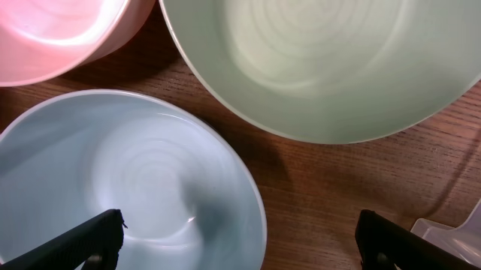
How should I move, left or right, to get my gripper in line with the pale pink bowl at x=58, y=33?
left
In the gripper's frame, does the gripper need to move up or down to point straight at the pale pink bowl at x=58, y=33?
up
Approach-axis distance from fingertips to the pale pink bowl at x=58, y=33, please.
6.6 centimeters
